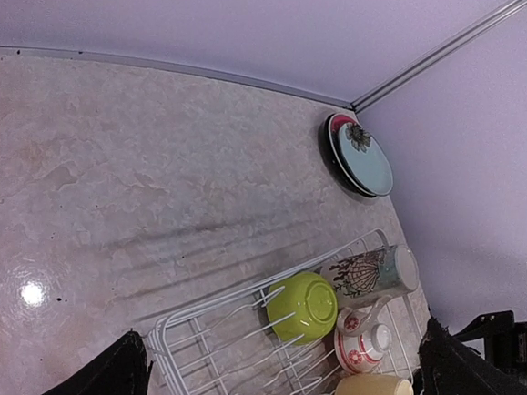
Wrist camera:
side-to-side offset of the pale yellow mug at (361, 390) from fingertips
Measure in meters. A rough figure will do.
0.12 meters right.
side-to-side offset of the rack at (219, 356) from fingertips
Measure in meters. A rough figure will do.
0.07 meters left.
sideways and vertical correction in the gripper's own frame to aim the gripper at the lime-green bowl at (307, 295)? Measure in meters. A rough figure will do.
0.04 meters right, then 0.22 meters down.
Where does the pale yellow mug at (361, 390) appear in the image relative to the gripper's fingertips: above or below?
Below.
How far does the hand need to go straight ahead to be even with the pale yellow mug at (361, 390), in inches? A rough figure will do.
Approx. 6 inches.
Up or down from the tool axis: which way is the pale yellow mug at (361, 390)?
Down.
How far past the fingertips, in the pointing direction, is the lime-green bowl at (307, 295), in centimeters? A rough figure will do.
Approx. 24 centimeters.
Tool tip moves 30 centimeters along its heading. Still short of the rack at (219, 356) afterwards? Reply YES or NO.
NO.
